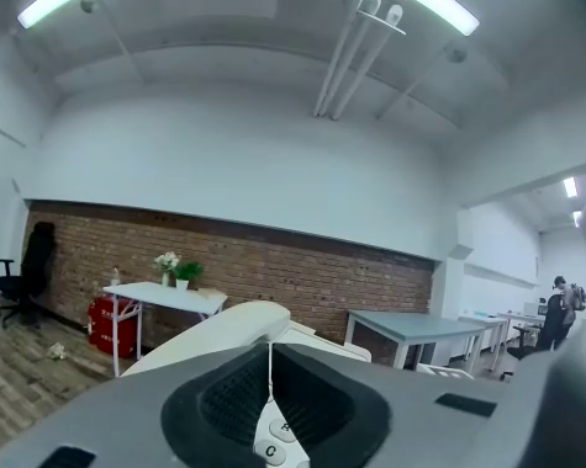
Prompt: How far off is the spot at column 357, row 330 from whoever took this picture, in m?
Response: Approx. 1.77m

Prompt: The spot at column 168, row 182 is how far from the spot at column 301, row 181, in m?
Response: Approx. 1.25m

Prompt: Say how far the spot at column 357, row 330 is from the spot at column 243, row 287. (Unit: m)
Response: Approx. 1.25m

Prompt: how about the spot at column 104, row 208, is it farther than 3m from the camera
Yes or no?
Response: No

